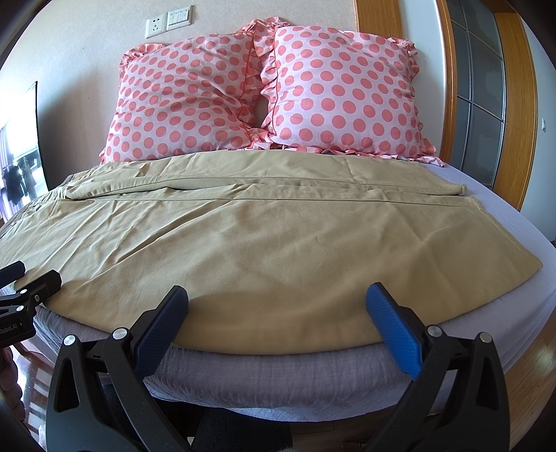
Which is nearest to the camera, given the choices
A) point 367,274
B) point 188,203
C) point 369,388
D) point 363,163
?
point 369,388

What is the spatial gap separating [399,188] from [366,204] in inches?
3.24

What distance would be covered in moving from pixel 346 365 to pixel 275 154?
30.4 centimetres

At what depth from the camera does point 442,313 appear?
0.304 feet

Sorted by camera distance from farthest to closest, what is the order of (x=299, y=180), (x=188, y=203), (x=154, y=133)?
(x=154, y=133)
(x=299, y=180)
(x=188, y=203)

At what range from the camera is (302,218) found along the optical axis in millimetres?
189

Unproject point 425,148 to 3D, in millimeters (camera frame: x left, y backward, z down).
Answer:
(-396, -445, -209)

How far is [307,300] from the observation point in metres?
0.113

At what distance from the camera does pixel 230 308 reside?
0.355 ft

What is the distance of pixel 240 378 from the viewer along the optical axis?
0.255 ft

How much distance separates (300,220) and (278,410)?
5.78 inches

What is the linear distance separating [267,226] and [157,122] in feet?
1.428

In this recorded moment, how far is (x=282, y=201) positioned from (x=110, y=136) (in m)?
0.541

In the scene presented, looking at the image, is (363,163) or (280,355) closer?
(280,355)

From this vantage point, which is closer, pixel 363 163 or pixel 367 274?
pixel 367 274

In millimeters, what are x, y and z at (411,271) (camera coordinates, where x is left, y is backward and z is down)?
(-91, -123, 31)

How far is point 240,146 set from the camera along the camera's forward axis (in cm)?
45.3

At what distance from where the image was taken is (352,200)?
219 mm

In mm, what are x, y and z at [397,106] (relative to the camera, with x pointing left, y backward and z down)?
(-267, -366, -265)

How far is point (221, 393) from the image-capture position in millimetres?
72

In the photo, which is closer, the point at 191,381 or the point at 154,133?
the point at 191,381

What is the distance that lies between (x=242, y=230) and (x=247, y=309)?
7.8 cm

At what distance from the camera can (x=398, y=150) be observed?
0.404 meters
